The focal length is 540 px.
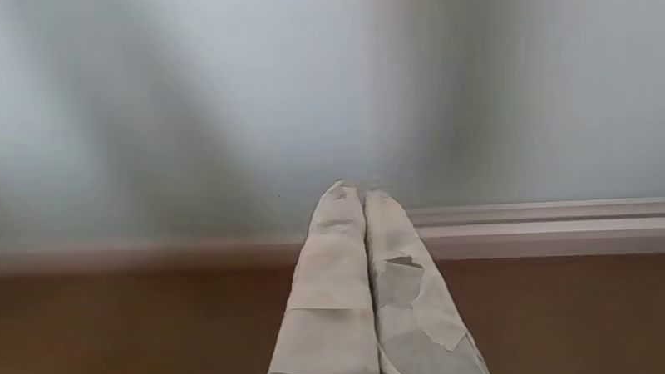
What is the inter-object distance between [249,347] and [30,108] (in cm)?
50.2

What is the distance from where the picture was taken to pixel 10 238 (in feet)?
3.208

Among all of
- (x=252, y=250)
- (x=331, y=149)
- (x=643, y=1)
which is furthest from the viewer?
(x=252, y=250)

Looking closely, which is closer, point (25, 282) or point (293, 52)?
point (293, 52)

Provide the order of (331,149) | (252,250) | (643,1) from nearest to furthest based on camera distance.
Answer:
(643,1), (331,149), (252,250)

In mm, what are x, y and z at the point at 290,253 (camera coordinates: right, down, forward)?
(-77, 120, 948)

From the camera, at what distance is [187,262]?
3.232 ft

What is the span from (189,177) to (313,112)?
0.222 meters

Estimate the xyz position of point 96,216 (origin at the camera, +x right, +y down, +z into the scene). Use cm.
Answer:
(-40.8, 5.1, 90.2)

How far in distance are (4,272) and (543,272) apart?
1.023 metres

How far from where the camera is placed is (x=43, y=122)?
70.1cm

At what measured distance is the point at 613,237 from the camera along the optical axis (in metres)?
0.873

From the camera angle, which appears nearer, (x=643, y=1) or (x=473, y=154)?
(x=643, y=1)

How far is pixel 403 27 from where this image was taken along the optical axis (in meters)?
0.599

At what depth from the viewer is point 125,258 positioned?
38.81 inches

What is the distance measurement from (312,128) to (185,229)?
341 millimetres

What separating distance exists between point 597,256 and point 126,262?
845mm

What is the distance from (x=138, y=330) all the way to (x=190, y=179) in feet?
1.106

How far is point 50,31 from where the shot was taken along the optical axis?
58.6cm

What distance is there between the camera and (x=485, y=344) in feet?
2.795

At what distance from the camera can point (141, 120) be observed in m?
0.694

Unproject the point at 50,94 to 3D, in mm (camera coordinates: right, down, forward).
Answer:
(-352, -115, 659)
